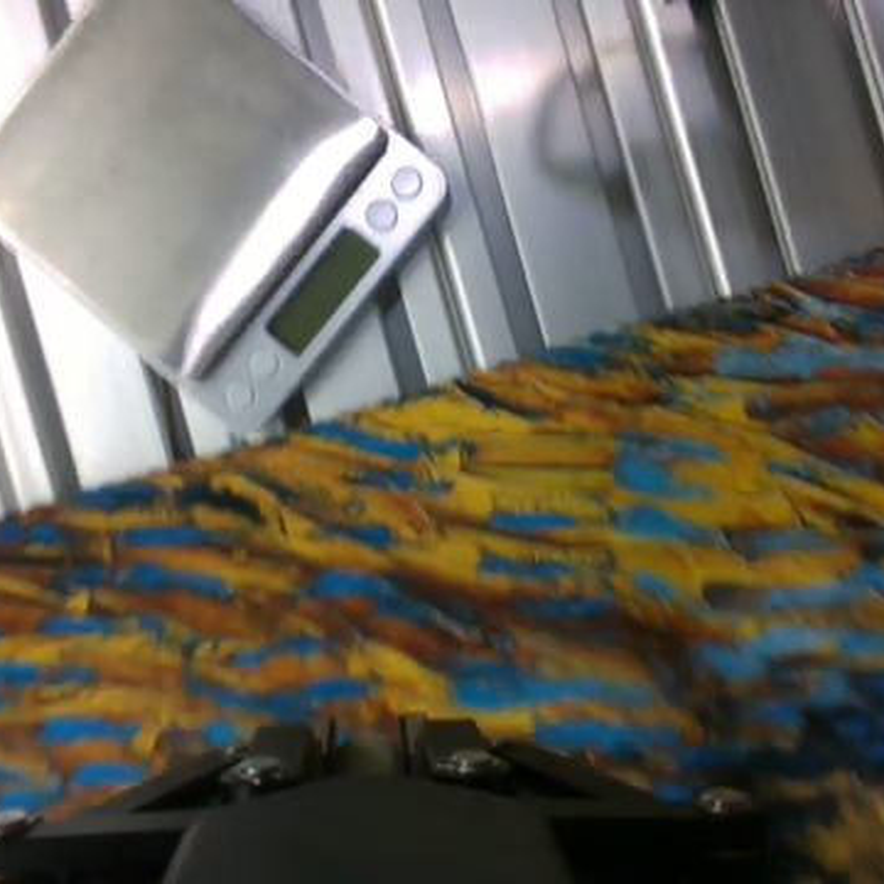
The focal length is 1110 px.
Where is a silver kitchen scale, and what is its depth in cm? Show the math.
Pixel: (185, 173)
Edges: (42, 68), (356, 313)
Size in the image = √((356 - 42)² + (313 - 68)²) = 398 px
Physical size ≈ 12.4 cm
Depth = focal length × physical size / size in the image = 1110 × 12.4 / 398 = 34.6 cm
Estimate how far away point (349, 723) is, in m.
0.355
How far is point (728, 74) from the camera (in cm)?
34.6
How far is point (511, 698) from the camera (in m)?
0.351
